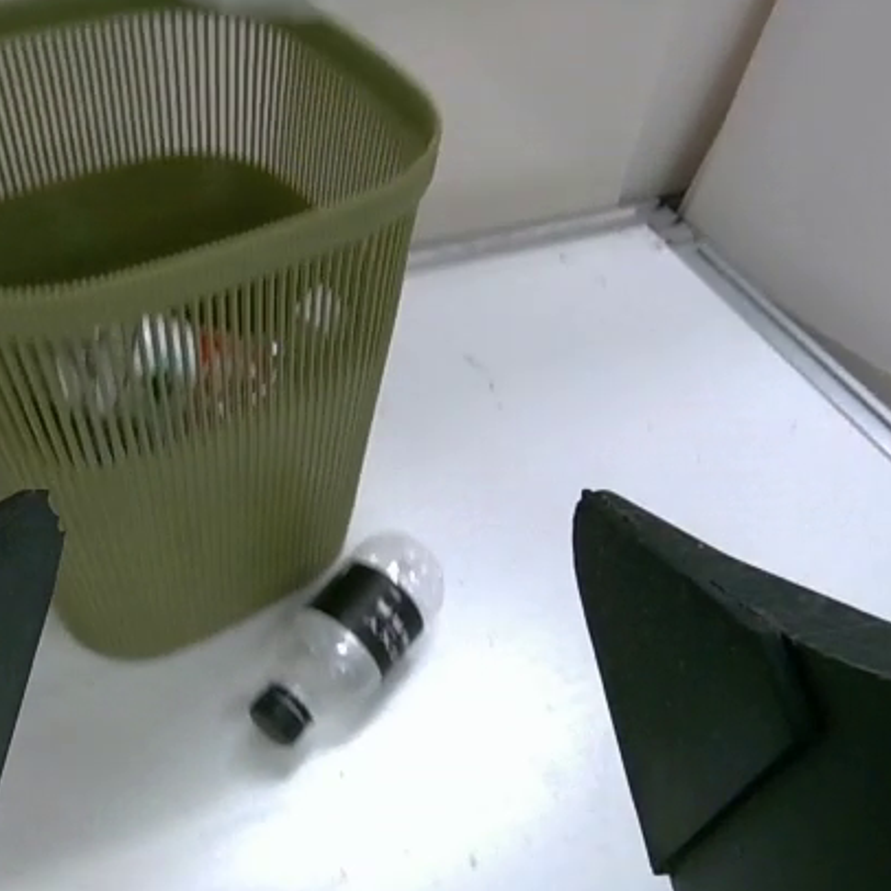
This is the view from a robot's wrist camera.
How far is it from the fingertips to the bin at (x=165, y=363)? 19.9 cm.
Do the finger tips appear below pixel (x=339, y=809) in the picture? No.
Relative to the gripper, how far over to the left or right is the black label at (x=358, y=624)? 1.3 cm to the right.
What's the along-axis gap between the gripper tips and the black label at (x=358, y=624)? 12.4 cm.
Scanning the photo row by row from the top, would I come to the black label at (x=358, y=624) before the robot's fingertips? No.
